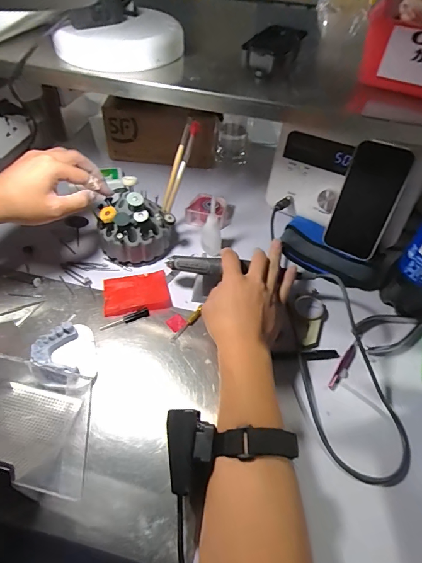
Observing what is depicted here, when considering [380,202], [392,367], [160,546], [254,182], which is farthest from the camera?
[254,182]

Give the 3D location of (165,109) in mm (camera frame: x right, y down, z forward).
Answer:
(-77, -288, 610)

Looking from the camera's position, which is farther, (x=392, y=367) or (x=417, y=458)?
(x=392, y=367)

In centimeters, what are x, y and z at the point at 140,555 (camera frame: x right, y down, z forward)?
(-6.1, 23.7, 31.3)

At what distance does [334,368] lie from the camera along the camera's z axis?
1.428 ft

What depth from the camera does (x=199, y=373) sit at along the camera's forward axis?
42.7 cm

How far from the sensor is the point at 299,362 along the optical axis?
0.434 metres

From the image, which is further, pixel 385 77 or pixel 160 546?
pixel 385 77

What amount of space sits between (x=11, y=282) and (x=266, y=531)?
44.4cm

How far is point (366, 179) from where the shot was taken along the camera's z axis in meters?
0.487

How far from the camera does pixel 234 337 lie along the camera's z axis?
377mm

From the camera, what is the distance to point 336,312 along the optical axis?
1.608 feet

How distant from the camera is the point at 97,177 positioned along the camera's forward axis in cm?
48.8

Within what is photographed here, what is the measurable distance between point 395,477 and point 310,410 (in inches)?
3.84

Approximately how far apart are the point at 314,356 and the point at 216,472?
19.6 cm

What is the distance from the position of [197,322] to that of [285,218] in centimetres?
24.5

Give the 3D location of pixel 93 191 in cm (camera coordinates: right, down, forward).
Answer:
(-14.9, -11.4, 46.1)

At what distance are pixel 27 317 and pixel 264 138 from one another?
1.813 feet

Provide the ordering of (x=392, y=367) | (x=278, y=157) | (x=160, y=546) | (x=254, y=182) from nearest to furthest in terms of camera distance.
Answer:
(x=160, y=546), (x=392, y=367), (x=278, y=157), (x=254, y=182)

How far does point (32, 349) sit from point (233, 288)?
0.236 meters

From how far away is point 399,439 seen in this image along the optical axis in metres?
0.382

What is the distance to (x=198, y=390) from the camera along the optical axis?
41.5 cm

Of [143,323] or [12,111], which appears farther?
[12,111]
